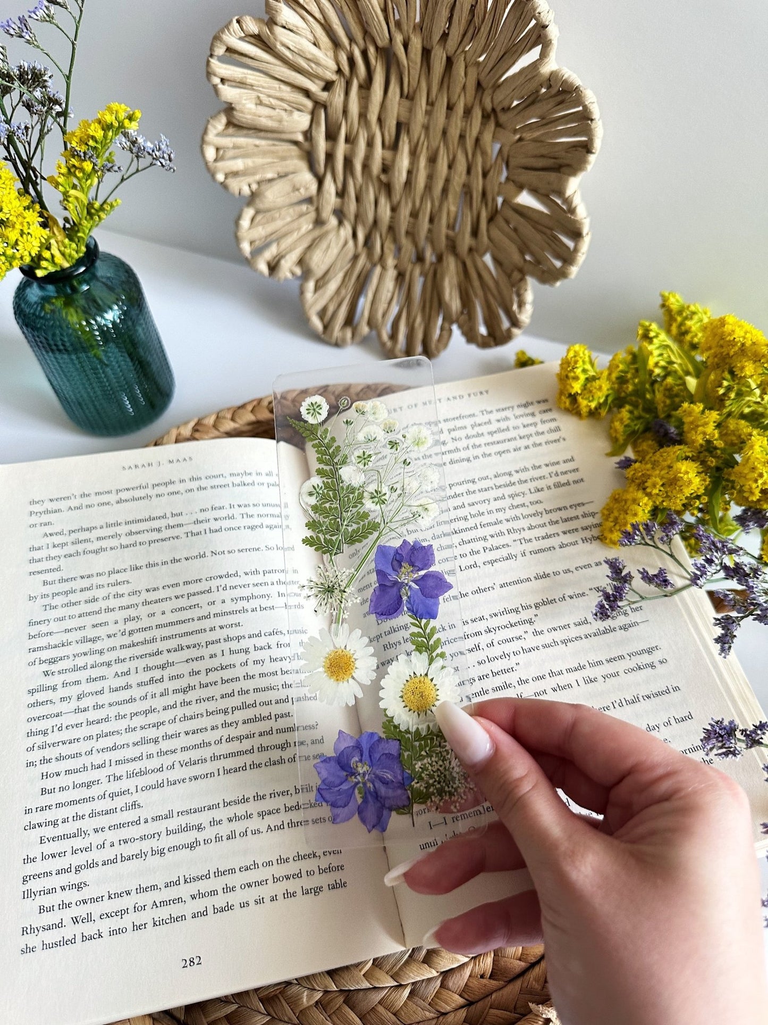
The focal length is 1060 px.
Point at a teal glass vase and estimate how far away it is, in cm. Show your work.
Location: (95, 342)
Opposite edges: (58, 271), (138, 428)
Size in pixels = √((138 − 58)² + (428 − 271)²) = 176 px
Physical size ≈ 9.5 cm
Depth = focal length × physical size ÷ size in pixels = 1060 × 9.5 ÷ 176 = 57.2 cm
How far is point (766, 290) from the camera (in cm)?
59.0
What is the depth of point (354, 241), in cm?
61.7
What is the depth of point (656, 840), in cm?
38.8
